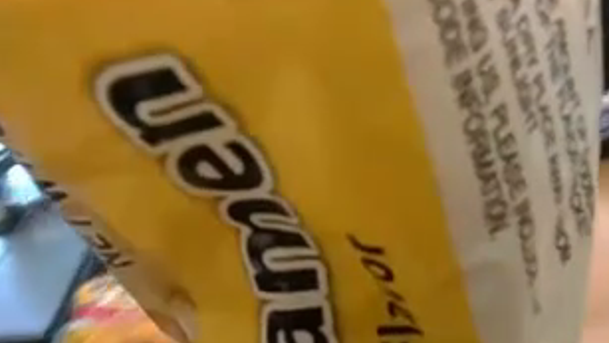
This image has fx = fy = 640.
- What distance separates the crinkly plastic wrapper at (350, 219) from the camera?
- 55 mm
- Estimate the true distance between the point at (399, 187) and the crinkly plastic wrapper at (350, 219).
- 5 mm
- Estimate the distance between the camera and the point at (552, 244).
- 63 mm
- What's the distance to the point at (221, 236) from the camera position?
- 58 mm
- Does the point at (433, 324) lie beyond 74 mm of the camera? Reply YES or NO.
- NO
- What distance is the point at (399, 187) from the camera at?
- 53 mm
